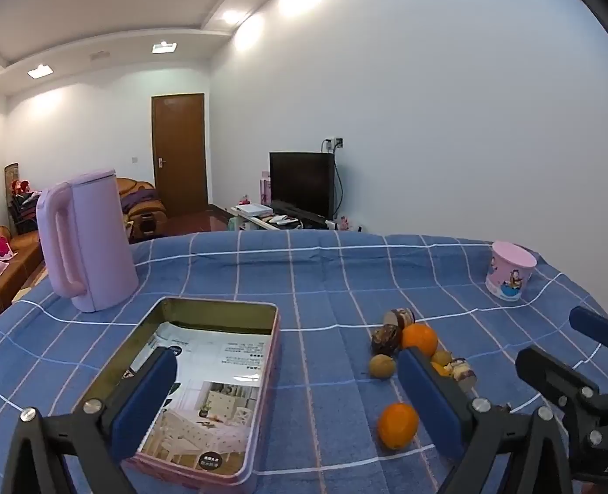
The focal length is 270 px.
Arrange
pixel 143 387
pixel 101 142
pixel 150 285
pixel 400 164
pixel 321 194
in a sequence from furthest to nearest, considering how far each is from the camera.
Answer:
pixel 101 142, pixel 321 194, pixel 400 164, pixel 150 285, pixel 143 387

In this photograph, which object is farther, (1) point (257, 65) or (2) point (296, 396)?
(1) point (257, 65)

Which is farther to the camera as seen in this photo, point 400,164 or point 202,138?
point 202,138

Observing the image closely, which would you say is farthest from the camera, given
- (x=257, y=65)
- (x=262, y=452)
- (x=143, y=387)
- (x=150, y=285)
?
(x=257, y=65)

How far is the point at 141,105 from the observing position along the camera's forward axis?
314.6 cm

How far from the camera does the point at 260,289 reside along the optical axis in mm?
413

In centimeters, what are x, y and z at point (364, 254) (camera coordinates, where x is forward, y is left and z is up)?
(46.8, -10.9, -1.2)

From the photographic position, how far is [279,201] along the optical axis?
2211mm

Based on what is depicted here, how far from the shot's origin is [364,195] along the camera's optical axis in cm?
163.1

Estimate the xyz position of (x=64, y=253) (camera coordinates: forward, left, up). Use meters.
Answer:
(0.279, 0.355, 0.000)

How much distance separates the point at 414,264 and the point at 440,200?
91.7cm

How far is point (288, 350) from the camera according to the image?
28.5 centimetres

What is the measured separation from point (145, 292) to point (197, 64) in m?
4.645

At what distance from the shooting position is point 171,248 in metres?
0.457

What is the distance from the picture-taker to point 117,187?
1.151 feet

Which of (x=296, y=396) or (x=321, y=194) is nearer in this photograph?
(x=296, y=396)

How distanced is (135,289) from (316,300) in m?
0.313

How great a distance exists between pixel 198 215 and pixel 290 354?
4159 millimetres

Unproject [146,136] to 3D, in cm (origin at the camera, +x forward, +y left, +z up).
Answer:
(336.4, 237.2, 178.8)

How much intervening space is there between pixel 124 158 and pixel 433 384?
4.412m

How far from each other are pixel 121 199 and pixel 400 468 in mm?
3722

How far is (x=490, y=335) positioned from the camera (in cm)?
29.7

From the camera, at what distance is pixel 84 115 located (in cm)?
260.2
